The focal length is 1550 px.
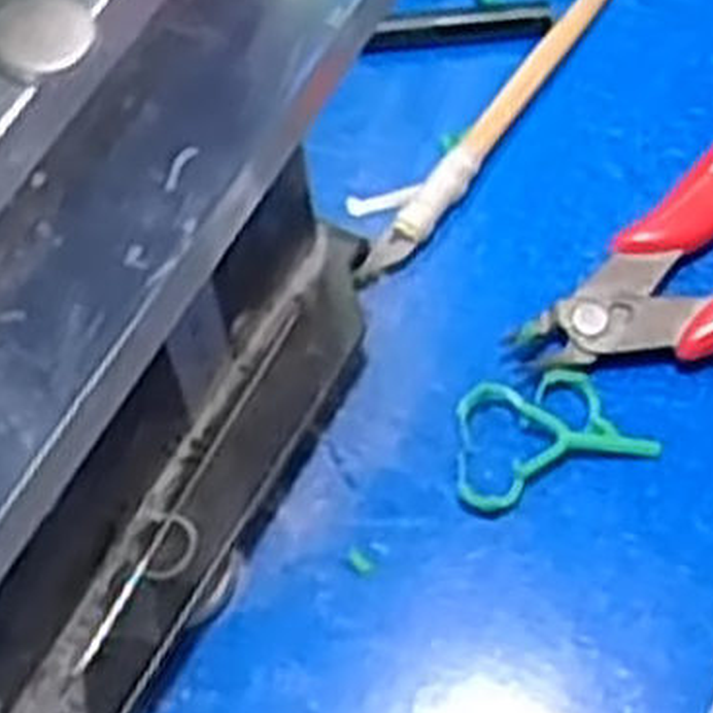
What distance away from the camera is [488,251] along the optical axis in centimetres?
33.9

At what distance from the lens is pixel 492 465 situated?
31.3 cm

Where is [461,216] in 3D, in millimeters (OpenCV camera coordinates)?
(23, -31, 342)

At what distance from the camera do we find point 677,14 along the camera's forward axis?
0.368 m

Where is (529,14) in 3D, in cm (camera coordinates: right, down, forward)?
(4.1, -8.2, 36.6)

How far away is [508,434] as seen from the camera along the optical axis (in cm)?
31.7

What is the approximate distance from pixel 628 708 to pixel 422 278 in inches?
4.06

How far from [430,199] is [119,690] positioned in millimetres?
124

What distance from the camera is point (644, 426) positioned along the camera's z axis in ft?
1.032

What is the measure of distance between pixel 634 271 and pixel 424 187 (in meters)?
0.050

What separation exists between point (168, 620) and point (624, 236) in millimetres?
127

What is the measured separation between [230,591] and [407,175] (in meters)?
0.104

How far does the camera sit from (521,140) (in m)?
0.350

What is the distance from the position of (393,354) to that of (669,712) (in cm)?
9.4

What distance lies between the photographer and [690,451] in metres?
0.312

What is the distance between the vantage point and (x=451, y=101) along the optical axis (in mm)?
359

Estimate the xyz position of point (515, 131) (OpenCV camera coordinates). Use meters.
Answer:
(0.036, -0.051, 0.351)

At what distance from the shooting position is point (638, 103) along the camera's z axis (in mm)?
355
